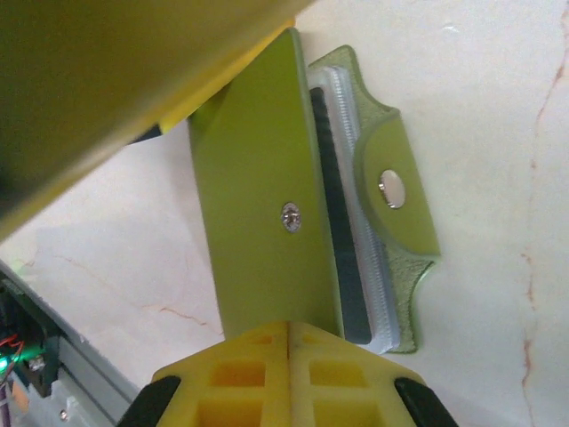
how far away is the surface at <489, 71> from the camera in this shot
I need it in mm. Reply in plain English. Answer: The z-distance from the camera to the surface at <489, 71> is 96mm.
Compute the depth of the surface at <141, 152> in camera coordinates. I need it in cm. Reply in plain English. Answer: The surface at <141, 152> has a depth from the camera of 20.0cm.
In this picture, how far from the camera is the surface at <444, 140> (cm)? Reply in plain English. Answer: In camera coordinates, the surface at <444, 140> has a depth of 10.4cm.
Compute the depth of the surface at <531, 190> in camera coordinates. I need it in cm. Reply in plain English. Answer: Along the camera's viewing axis, the surface at <531, 190> is 9.2cm out.
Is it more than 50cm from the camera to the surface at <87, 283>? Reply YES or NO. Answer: NO
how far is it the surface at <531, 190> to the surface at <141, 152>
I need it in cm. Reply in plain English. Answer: In the real scene, the surface at <531, 190> and the surface at <141, 152> are separated by 18.5cm, point to point.
